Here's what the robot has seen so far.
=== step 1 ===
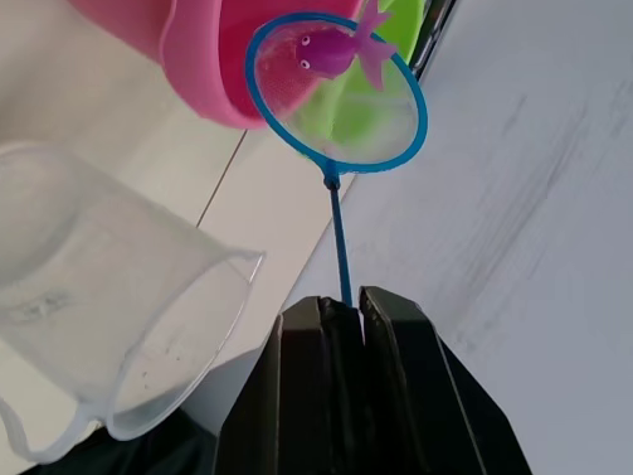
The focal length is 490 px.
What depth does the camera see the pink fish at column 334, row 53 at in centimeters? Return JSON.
{"result_cm": 18.0}
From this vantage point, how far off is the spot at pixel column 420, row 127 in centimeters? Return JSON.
{"result_cm": 18.1}
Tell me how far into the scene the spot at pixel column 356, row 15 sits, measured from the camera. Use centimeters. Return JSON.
{"result_cm": 21.5}
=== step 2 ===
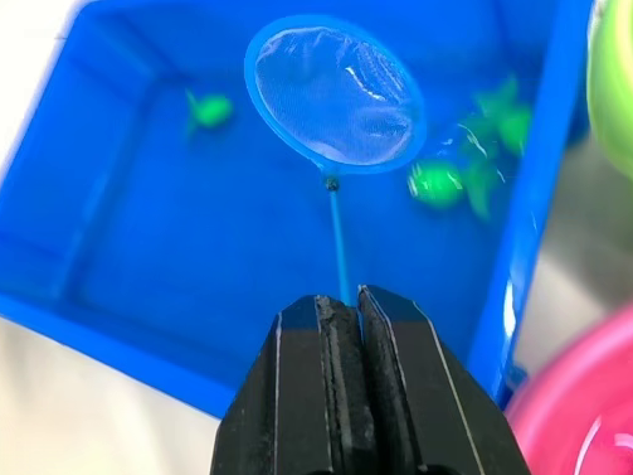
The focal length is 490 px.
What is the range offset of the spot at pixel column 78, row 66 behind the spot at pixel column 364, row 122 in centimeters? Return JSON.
{"result_cm": 10.9}
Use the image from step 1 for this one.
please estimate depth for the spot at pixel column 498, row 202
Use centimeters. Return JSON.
{"result_cm": 62.3}
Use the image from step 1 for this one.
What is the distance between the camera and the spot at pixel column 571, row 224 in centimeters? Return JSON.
{"result_cm": 59.3}
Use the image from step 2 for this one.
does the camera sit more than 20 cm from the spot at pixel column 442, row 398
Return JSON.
{"result": false}
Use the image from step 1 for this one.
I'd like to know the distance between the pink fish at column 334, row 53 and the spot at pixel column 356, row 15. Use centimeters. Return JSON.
{"result_cm": 4.7}
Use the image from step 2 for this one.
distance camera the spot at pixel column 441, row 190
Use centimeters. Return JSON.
{"result_cm": 21.0}
